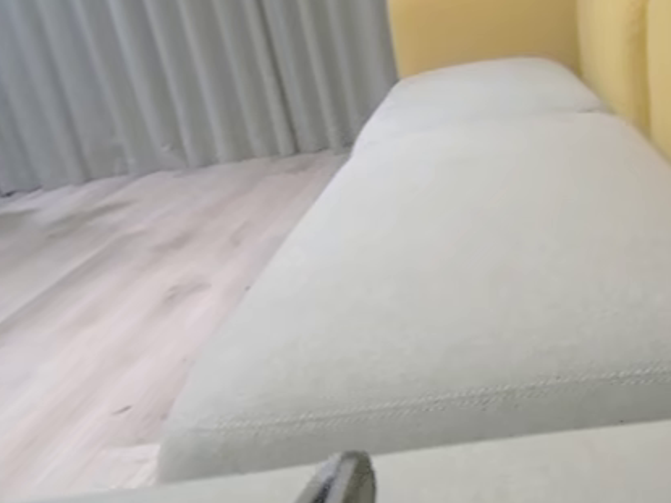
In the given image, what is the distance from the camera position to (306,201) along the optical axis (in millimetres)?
2882

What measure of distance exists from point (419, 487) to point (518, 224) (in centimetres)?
48.4

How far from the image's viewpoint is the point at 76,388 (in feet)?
5.52

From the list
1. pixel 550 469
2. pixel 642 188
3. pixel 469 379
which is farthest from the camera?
pixel 642 188

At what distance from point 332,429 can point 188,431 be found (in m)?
0.12

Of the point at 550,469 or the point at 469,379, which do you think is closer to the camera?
the point at 550,469

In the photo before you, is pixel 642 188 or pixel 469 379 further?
pixel 642 188

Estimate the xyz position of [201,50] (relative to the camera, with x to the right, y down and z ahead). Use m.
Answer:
(-0.534, -0.825, 3.816)

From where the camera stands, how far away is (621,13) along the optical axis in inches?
64.19

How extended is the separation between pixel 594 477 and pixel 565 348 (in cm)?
22.4

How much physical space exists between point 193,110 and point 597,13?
2.25 m

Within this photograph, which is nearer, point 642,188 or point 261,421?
point 261,421

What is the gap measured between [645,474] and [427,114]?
1.53 m

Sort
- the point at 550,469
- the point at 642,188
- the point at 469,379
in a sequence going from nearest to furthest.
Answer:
1. the point at 550,469
2. the point at 469,379
3. the point at 642,188

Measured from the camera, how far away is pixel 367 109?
375.5 centimetres

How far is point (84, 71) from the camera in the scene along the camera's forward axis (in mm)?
3951

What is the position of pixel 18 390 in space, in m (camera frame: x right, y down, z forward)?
(-0.619, 0.285, 1.735)

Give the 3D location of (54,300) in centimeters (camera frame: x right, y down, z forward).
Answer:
(-71.9, 14.1, 231.6)

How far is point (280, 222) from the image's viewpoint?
2676 mm

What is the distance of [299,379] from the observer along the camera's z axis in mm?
637

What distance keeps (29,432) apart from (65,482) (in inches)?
10.06

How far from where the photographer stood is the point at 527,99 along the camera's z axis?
179.7 cm

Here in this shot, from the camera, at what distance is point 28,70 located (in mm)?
3993
